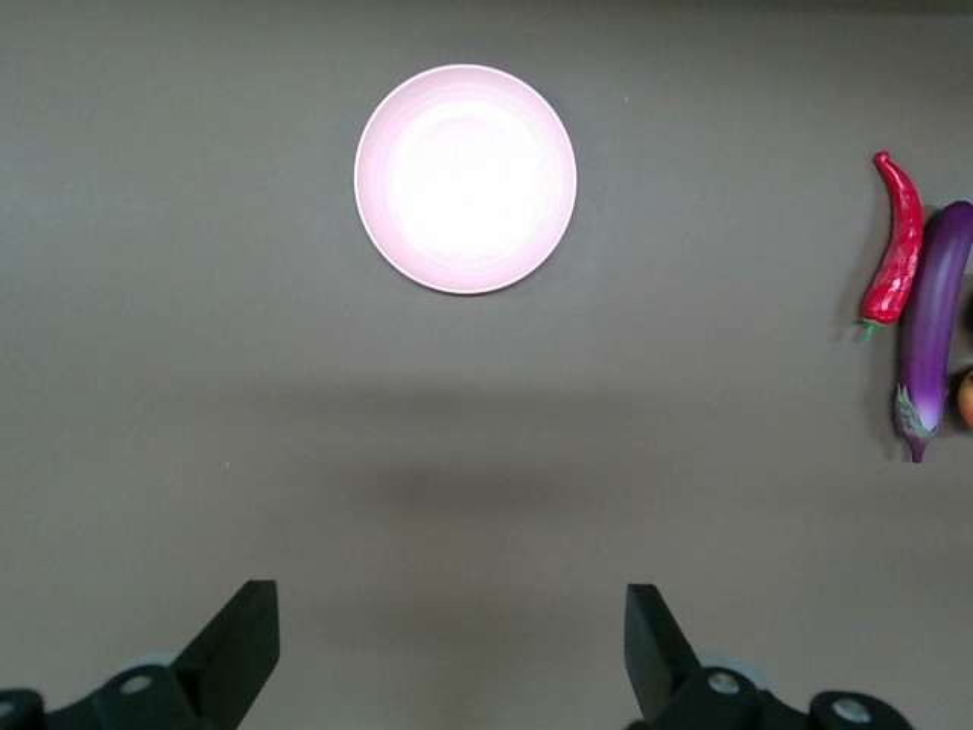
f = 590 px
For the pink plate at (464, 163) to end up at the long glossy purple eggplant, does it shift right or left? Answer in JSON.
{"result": "right"}
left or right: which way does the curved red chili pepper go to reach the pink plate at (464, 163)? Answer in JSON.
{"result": "left"}
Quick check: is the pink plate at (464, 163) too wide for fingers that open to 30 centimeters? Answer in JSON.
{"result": false}
